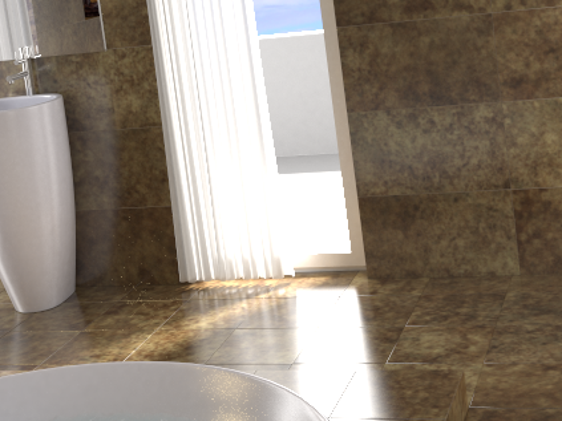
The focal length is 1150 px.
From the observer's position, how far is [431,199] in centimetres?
473

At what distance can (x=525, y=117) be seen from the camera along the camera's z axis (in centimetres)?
451

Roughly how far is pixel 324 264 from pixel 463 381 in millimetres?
1572

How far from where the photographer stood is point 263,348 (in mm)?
4311

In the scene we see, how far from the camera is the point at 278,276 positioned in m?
4.96

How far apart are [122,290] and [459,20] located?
1.92 metres

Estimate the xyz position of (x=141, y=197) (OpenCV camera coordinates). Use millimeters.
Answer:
(-615, -64, 5127)

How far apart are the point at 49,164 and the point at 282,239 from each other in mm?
1034

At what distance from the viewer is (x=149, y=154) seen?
506cm

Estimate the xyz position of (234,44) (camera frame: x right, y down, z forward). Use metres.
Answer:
(-0.20, -0.70, 4.78)

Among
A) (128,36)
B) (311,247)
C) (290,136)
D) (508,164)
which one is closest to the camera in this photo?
(508,164)

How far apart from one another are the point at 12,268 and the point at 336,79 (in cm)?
159

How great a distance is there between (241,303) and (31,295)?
925 mm

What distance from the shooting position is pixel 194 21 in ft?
15.7

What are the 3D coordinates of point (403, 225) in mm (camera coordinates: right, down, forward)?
(505, 55, 4793)

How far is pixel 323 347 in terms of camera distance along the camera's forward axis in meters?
4.25

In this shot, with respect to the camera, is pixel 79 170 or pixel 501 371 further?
pixel 79 170

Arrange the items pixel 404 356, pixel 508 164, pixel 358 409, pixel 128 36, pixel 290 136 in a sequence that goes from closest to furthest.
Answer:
pixel 358 409
pixel 404 356
pixel 508 164
pixel 128 36
pixel 290 136

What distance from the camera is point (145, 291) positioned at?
16.9 ft

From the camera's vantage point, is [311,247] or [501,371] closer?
[501,371]

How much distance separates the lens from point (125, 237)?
5.21m

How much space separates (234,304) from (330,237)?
0.99 metres
